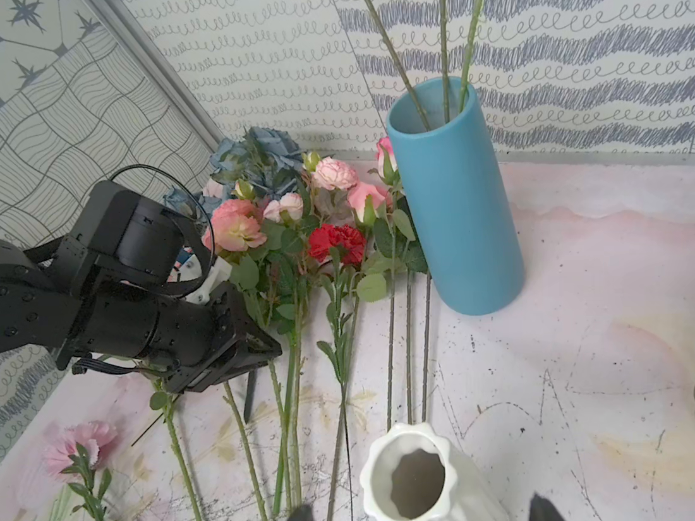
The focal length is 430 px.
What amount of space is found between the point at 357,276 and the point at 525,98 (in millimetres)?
296

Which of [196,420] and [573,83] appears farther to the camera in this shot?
[196,420]

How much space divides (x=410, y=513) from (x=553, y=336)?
9.54 inches

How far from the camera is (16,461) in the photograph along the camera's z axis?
2.052ft

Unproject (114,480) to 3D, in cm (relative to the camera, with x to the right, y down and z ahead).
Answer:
(-26.4, 23.9, 53.2)

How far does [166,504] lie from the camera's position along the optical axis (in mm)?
481

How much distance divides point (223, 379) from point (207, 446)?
0.344 feet

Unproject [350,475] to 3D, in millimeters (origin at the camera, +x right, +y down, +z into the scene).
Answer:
(5, 191, 400)

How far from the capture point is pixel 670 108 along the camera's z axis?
1.410 ft

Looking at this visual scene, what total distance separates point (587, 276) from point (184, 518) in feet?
1.579

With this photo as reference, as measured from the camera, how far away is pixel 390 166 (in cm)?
52.1

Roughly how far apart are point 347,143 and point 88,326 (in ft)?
1.617

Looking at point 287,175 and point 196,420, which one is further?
point 287,175

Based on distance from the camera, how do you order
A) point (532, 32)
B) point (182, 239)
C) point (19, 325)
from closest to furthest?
point (19, 325)
point (182, 239)
point (532, 32)

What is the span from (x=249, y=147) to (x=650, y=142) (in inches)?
21.00

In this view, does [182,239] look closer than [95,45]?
Yes

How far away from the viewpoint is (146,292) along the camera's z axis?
0.384 m

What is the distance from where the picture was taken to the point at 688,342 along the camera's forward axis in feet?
1.085

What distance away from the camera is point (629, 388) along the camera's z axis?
33.3 centimetres

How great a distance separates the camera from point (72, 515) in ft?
1.736

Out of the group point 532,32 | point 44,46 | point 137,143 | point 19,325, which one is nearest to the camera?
point 19,325

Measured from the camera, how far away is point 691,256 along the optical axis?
37.1 centimetres

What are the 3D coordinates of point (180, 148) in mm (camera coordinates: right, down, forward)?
(-301, -193, 868)
